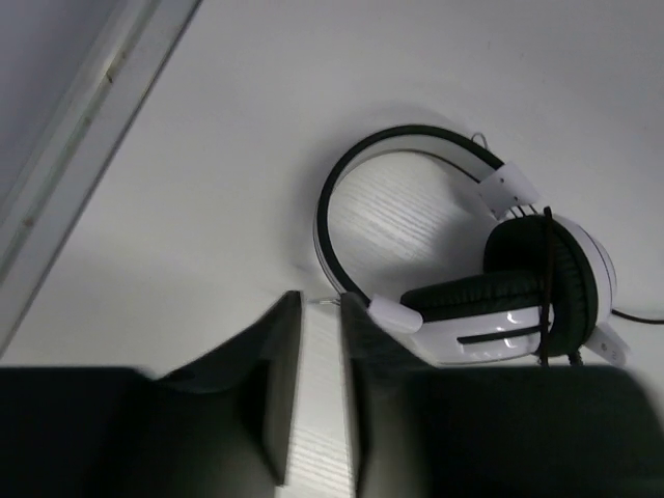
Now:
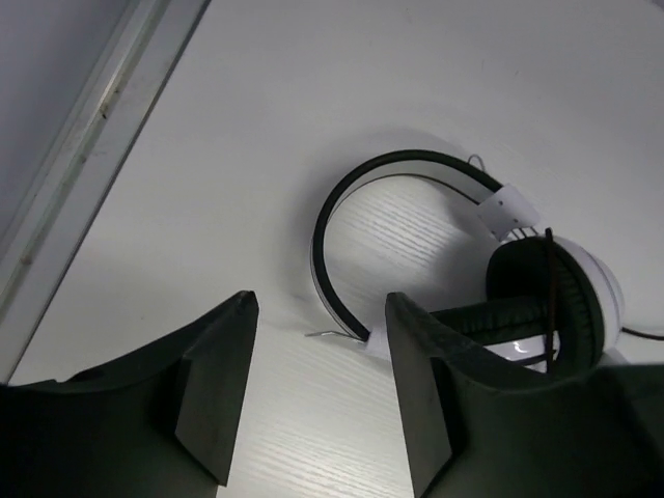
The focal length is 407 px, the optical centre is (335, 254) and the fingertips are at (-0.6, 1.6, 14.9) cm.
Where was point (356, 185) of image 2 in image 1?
[359, 159]
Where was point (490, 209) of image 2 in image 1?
[491, 186]
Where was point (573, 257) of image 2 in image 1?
[570, 234]
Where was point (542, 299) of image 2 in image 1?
[539, 274]
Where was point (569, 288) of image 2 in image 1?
[565, 263]
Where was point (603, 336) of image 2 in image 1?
[596, 311]
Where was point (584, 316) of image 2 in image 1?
[579, 290]
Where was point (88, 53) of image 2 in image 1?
[97, 14]
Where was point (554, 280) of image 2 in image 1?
[551, 255]
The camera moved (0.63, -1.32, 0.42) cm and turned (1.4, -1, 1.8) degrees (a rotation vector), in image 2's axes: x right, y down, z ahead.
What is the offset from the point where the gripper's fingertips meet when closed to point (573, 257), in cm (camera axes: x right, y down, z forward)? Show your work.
Match in image 1: (570, 234)
Lens distortion: small
With the camera's turn undone = (570, 234) rotated by (-1.4, 1, -1.8) degrees = (579, 236)
Shift in y = 236 - 257 = -21 px
Pixels from centre = 236 - 254 = -18 px
Depth = (focal length * move down - pixels from centre * move ahead) / shift = (407 * (-1.32) - (-18) * 0.42) / (-21) = (-537.24 - (-7.56)) / (-21) = -529.68 / (-21) = 25.2 cm
Right of the camera ≈ 14.9 cm
Down from the camera ≈ 0.2 cm
From the fingertips = (right, down, depth) - fingertips = (14.9, 0.2, 25.2) - (-0.6, 1.6, 14.9) = (15.5, -1.4, 10.3) cm
Between the fingers? no
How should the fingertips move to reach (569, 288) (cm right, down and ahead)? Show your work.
Match in image 1: (565, 263)
Lens distortion: small
With the camera's turn undone = (565, 263) rotated by (-1.4, 1, -1.8) degrees = (575, 266)
Shift in y = 266 - 288 = -22 px
Pixels from centre = 266 - 254 = 12 px
Depth = (focal length * move down - pixels from centre * move ahead) / shift = (407 * (-1.32) - 12 * 0.42) / (-22) = (-537.24 - 5.04) / (-22) = -542.28 / (-22) = 24.6 cm
Right of the camera ≈ 14.3 cm
Down from the camera ≈ 2.1 cm
From the fingertips = (right, down, depth) - fingertips = (14.3, 2.1, 24.6) - (-0.6, 1.6, 14.9) = (14.9, 0.5, 9.7) cm
Between the fingers? no
